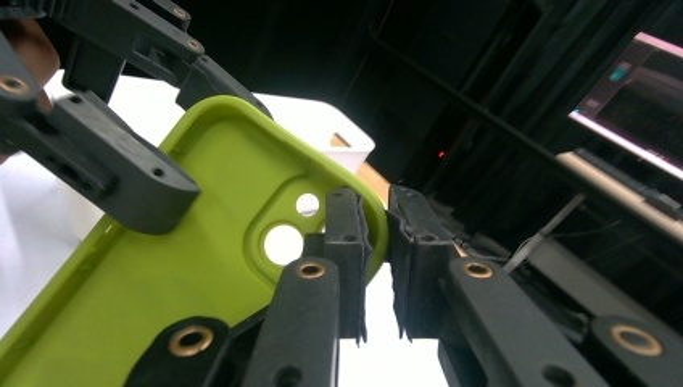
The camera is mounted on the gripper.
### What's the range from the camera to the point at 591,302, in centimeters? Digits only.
152.4

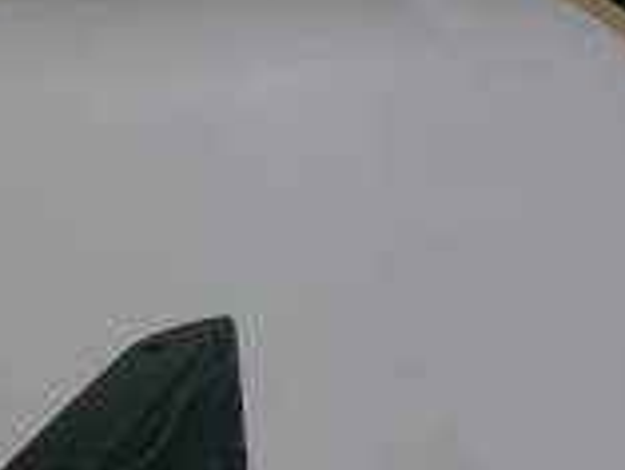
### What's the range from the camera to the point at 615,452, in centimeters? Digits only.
21.1

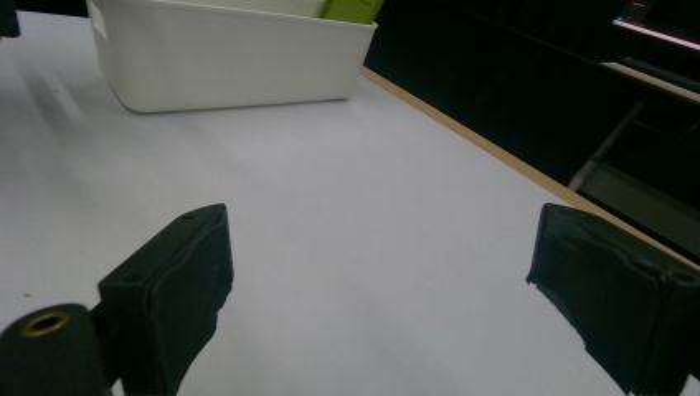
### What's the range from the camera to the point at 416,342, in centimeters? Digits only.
20.3

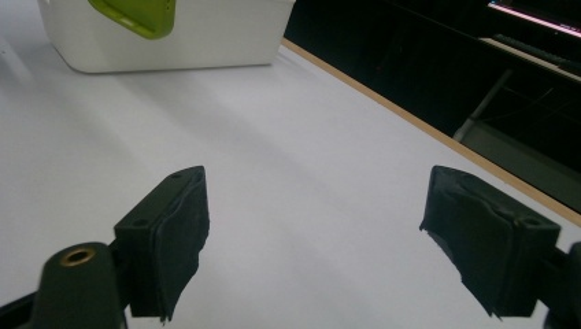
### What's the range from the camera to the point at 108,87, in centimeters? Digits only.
28.4

